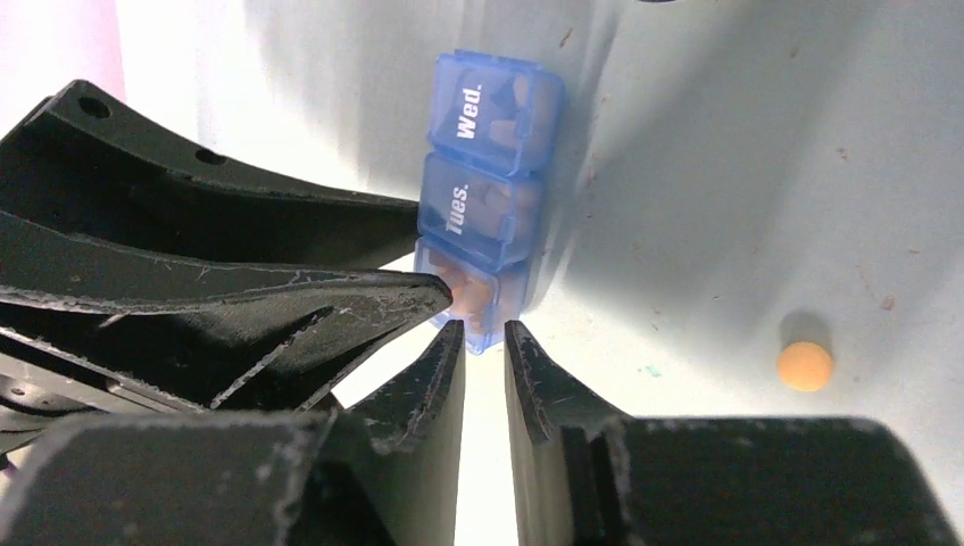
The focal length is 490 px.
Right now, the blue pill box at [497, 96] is 0.068 meters from the gripper tips.
